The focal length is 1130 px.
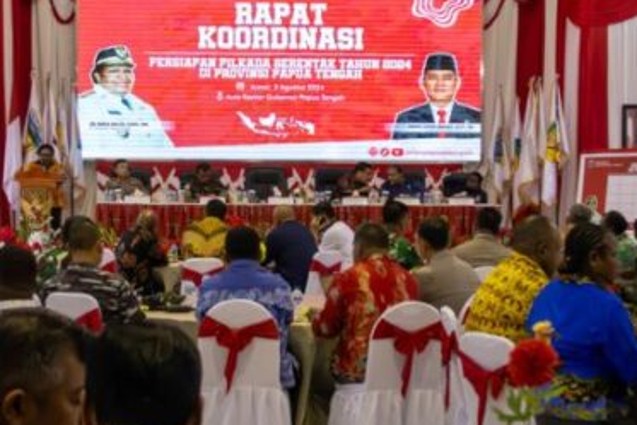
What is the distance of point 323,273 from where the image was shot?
6.63m

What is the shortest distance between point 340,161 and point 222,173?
1.30 m

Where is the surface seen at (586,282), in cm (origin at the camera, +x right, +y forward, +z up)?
(85, 363, -22)

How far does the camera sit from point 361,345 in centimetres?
480

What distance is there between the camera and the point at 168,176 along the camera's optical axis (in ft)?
40.8

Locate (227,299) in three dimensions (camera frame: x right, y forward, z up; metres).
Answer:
(-0.37, 4.64, -0.36)

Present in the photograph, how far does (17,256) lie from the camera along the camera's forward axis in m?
3.60

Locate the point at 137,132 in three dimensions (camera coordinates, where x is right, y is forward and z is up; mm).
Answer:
(-1946, 12065, 862)

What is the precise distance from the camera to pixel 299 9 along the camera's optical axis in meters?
12.2

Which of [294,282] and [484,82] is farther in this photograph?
[484,82]

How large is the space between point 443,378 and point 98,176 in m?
8.14

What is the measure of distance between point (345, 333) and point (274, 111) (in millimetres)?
7647

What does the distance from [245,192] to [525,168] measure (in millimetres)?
2998

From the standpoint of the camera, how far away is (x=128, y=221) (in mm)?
11189

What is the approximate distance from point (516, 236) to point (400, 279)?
742 mm

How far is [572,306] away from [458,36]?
353 inches

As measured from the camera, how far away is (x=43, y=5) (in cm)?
1246

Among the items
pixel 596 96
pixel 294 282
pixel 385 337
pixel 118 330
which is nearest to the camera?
pixel 118 330

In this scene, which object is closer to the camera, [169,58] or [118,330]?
[118,330]

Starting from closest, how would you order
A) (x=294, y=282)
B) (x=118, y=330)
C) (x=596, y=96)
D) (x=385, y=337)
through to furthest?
(x=118, y=330), (x=385, y=337), (x=294, y=282), (x=596, y=96)

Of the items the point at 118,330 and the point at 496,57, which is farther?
the point at 496,57

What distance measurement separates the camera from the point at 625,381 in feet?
11.7

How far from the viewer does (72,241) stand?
4.81m
